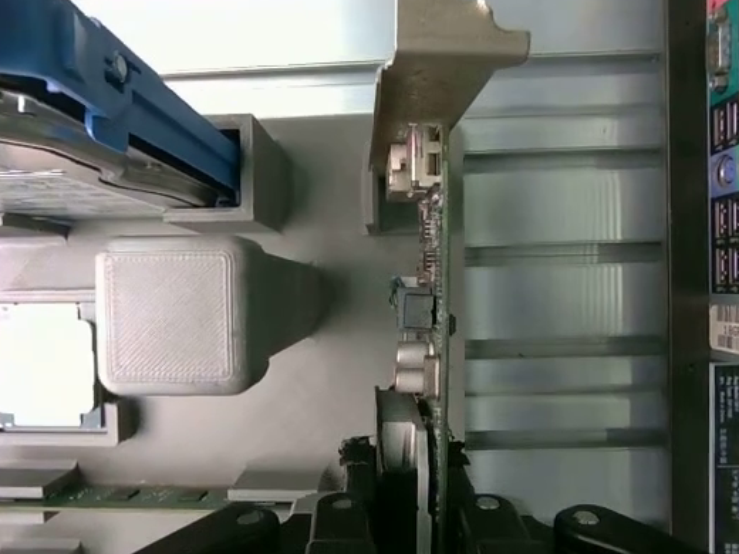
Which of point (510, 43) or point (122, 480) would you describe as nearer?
point (510, 43)

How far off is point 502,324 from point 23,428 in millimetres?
208

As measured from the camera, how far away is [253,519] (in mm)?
99

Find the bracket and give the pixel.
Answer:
(437, 54)

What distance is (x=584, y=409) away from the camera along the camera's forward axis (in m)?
0.235

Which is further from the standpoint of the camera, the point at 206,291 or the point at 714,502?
the point at 714,502

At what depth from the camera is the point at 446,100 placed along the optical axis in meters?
0.126

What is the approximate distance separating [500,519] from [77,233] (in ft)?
0.707

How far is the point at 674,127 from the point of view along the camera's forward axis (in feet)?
0.714

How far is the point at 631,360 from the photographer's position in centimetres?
23.3

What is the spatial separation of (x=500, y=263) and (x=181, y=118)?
0.464 ft

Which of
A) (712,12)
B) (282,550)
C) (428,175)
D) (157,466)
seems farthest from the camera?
(157,466)

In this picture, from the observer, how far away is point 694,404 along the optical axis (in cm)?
21.8

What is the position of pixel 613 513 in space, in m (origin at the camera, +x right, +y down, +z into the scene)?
(0.046, 0.044, 0.102)

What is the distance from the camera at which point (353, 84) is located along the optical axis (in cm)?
24.3

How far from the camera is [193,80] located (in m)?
0.249

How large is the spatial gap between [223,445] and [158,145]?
0.474ft

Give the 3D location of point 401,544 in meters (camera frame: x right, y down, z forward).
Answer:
(0.007, 0.060, 0.123)
